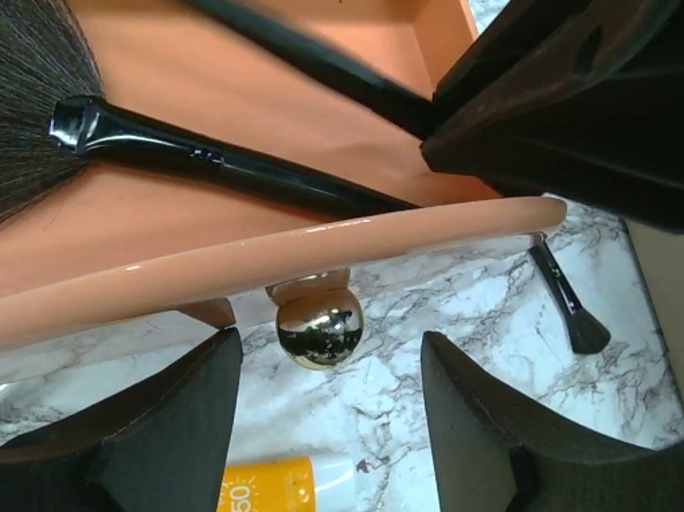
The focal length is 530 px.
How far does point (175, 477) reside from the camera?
93 millimetres

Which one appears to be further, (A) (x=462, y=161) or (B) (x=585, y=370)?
(B) (x=585, y=370)

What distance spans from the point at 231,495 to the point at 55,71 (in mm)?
229

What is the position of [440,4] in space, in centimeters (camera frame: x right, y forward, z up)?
(3.8, 20.7, 9.8)

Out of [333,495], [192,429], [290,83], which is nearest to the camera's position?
[192,429]

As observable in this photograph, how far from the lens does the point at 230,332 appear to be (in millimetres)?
140

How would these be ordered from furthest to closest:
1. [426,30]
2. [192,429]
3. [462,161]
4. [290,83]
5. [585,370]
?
1. [585,370]
2. [426,30]
3. [290,83]
4. [462,161]
5. [192,429]

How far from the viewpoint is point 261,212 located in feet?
0.552

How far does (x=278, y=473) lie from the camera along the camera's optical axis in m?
0.296

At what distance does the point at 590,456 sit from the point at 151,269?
2.78 inches

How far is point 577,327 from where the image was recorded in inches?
17.62

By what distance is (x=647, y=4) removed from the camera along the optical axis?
0.263 ft

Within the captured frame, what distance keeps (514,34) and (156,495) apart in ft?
0.430

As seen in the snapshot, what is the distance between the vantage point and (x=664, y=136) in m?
0.116

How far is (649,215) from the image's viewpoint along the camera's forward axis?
5.27 inches

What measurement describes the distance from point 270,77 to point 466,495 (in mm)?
147

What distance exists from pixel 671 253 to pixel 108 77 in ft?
1.629

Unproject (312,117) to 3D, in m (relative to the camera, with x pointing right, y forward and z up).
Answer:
(-0.010, 0.187, 0.048)

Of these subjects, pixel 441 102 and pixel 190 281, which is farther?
pixel 441 102

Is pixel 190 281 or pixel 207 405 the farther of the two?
pixel 207 405

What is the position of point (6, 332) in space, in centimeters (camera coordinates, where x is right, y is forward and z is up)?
(-5.5, 8.6, -1.3)

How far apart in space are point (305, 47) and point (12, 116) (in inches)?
3.09

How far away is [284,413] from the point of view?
32.8 cm
